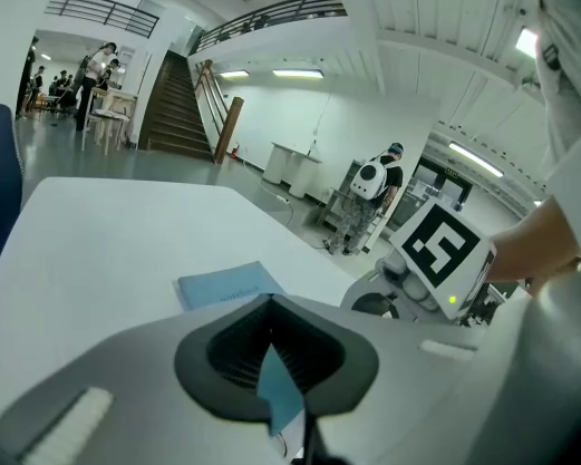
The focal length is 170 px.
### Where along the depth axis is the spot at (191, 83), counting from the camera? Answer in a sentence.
From the viewpoint of this photo, the spot at (191, 83) is 2.77 metres away.

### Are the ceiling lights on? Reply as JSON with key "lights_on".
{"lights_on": true}

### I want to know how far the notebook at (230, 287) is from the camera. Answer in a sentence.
In camera coordinates, the notebook at (230, 287) has a depth of 0.24 metres.

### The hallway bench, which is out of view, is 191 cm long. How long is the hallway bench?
191 cm

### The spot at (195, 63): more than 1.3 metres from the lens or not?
Yes.

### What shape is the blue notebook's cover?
The notebook's cover is rectangular.

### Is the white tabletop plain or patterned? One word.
Plain

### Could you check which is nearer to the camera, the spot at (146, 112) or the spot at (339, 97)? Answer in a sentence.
Weighing the spot at (146, 112) against the spot at (339, 97) for camera distance, the nearer is the spot at (146, 112).

